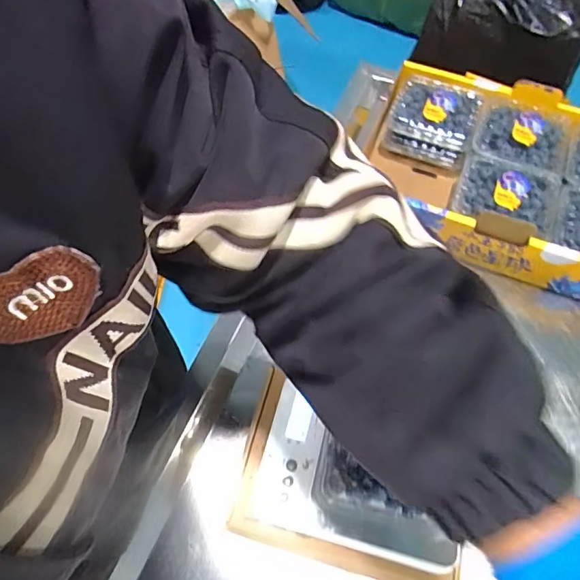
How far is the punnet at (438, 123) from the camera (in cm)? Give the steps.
Edge pixels: (390, 107), (470, 132)
True span ≈ 12.4 cm
Span in the image = sqrt((470 - 390)^2 + (132 - 107)^2) = 84 px
Focal length ≈ 470 px
Depth = focal length * true span / span in the image = 470 * 12.4 / 84 = 69.4 cm
